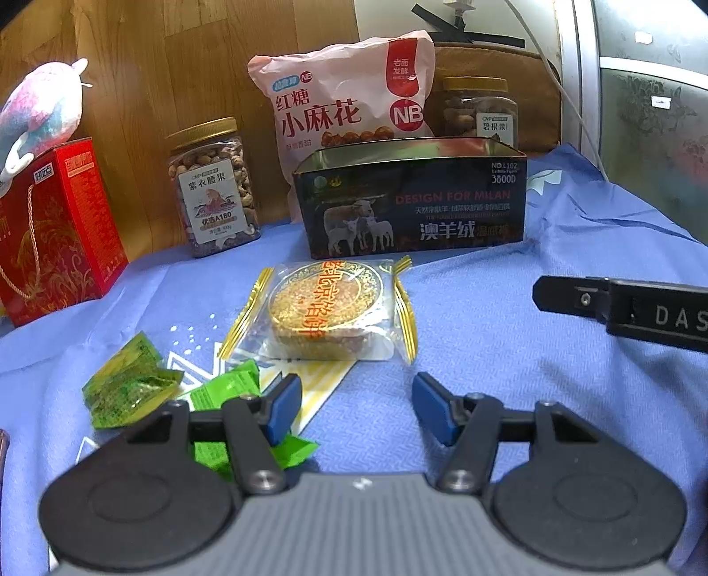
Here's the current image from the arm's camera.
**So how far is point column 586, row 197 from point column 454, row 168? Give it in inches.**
9.6 inches

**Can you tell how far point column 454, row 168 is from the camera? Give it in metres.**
0.248 metres

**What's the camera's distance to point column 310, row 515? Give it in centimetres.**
4.9 centimetres

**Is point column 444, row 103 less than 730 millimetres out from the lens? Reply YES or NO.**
YES

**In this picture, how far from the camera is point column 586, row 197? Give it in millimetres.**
348 millimetres

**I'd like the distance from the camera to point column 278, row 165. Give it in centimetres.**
41.5 centimetres

